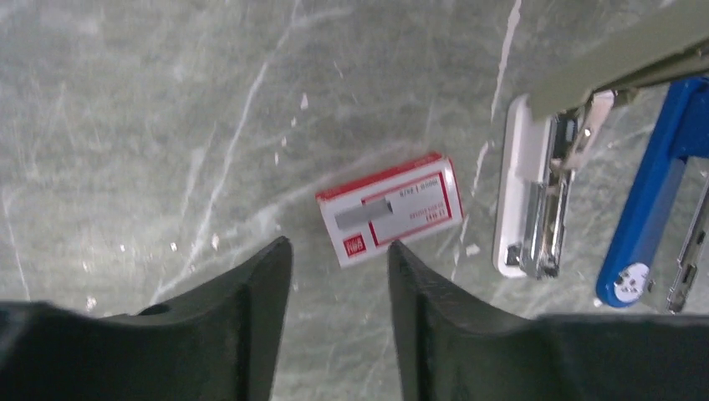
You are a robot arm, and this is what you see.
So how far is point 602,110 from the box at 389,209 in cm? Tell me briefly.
Looks like 10.4 centimetres.

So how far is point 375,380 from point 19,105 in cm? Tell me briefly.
Looks like 23.0 centimetres.

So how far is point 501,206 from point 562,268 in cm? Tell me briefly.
Looks like 7.2 centimetres.

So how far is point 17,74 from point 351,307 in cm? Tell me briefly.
Looks like 18.8 centimetres.

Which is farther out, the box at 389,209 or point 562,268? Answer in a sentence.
Point 562,268 is further away.

